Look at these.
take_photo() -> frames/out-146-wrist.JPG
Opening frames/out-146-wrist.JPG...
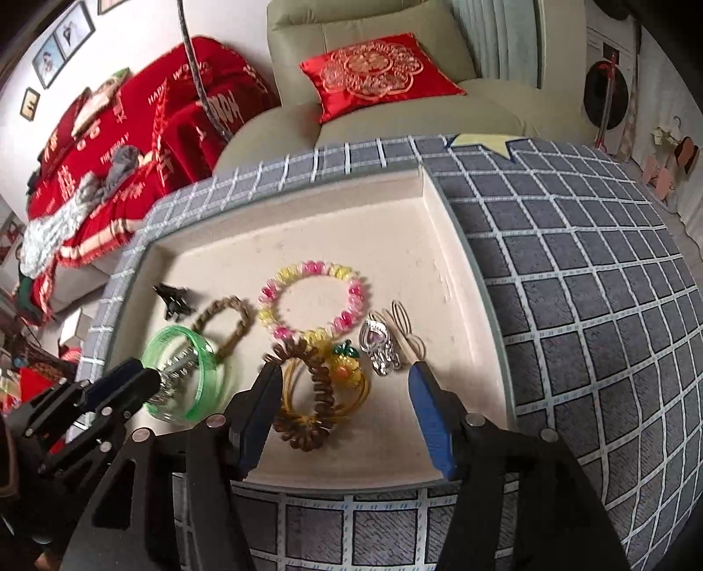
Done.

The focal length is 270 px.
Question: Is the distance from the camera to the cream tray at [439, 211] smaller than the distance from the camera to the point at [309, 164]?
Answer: Yes

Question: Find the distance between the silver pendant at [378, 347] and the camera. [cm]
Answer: 15.0 cm

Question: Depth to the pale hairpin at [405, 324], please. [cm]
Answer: 15.9 cm

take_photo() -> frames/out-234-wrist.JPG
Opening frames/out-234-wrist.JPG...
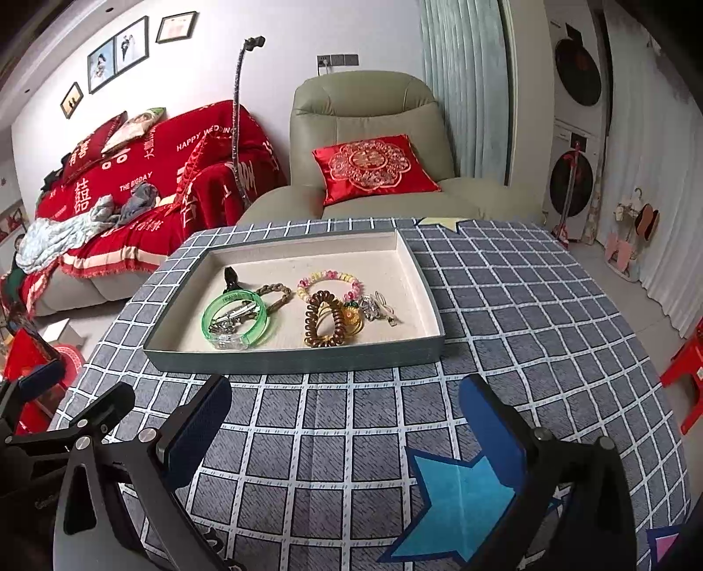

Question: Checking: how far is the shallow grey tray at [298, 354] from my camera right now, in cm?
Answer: 21.1 cm

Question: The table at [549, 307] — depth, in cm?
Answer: 26.5 cm

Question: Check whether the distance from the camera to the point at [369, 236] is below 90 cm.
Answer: Yes

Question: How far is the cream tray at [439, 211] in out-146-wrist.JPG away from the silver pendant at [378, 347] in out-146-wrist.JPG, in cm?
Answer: 10.2 cm

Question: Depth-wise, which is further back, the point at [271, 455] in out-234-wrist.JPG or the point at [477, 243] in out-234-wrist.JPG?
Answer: The point at [477, 243] in out-234-wrist.JPG

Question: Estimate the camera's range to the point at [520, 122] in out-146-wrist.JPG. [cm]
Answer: 41.5 cm

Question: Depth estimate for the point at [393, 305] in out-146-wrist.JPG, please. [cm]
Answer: 16.6 cm

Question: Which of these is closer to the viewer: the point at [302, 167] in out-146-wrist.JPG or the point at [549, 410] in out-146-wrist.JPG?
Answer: The point at [549, 410] in out-146-wrist.JPG

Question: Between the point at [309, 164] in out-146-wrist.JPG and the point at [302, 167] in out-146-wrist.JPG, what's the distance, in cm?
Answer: 0.9 cm

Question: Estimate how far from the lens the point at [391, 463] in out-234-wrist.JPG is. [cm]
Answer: 16.3 cm

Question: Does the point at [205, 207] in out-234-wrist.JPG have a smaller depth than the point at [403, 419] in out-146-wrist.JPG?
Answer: No

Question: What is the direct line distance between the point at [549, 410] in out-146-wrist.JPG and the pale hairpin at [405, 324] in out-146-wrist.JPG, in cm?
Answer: 10.5 cm

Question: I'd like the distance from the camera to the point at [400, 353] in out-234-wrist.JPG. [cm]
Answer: 21.5 cm

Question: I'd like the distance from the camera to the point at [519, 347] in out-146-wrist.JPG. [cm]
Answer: 13.5 cm

